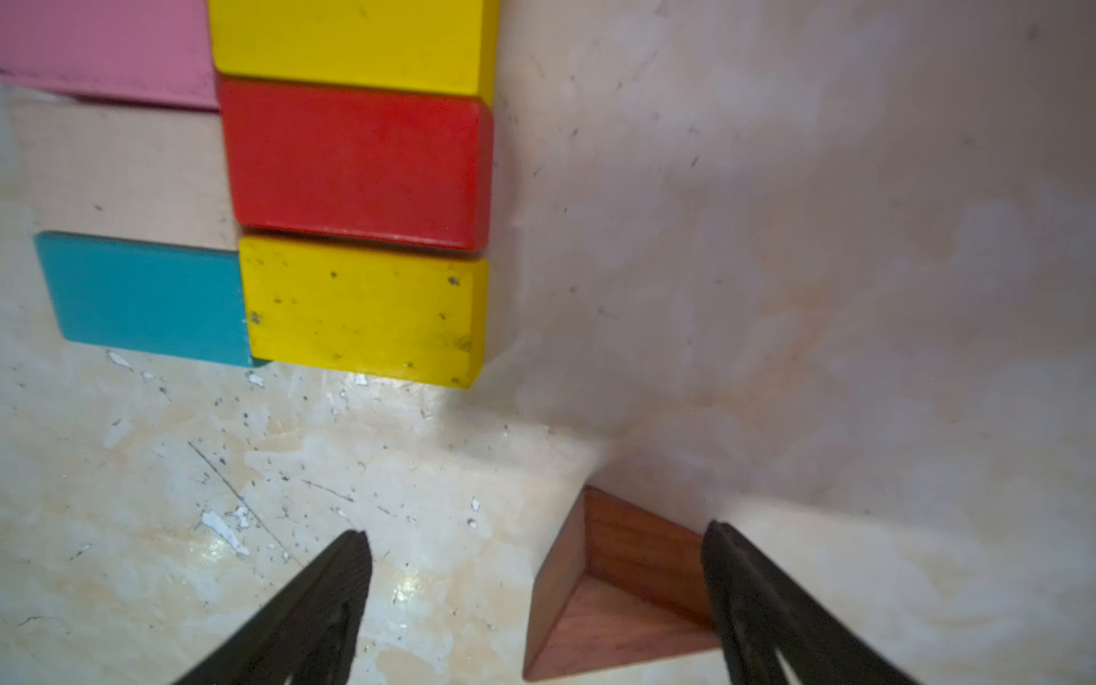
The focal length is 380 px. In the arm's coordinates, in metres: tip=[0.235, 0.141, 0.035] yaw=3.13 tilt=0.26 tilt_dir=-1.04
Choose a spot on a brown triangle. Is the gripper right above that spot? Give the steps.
Brown triangle: at (617, 592)
Spot straight below the gripper: (549, 476)
Error right in the image: about 0.020 m
Error up in the image: about -0.009 m
Image right, in the arm's axes = (cos(yaw), sin(yaw)) = (cos(3.13), sin(3.13)) = (-1.000, 0.012)
Image up, in the arm's axes = (-sin(yaw), cos(yaw)) = (-0.012, -1.000)
Move = error right * image right + error up * image up = 0.020 * (-1.000, 0.012) + (-0.009) * (-0.012, -1.000) = (-0.020, 0.009) m
Target = tip + move = (0.235, 0.141) + (-0.020, 0.009) = (0.215, 0.150) m
Length of the move = sqrt((-0.020)^2 + 0.009^2) = 0.022 m
Lined up (within 0.02 m)? 0.022 >= 0.02, so no
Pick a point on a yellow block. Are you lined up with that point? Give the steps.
Yellow block: at (361, 309)
Spot straight below the gripper: (549, 476)
Error right in the image: about -0.047 m
Error up in the image: about 0.053 m
Image right, in the arm's axes = (cos(yaw), sin(yaw)) = (cos(3.13), sin(3.13)) = (-1.000, 0.012)
Image up, in the arm's axes = (-sin(yaw), cos(yaw)) = (-0.012, -1.000)
Move = error right * image right + error up * image up = -0.047 * (-1.000, 0.012) + 0.053 * (-0.012, -1.000) = (0.046, -0.054) m
Target = tip + move = (0.235, 0.141) + (0.046, -0.054) = (0.281, 0.087) m
Length of the move = sqrt(0.046^2 + (-0.054)^2) = 0.071 m
Lined up (within 0.02 m)? 0.071 >= 0.02, so no
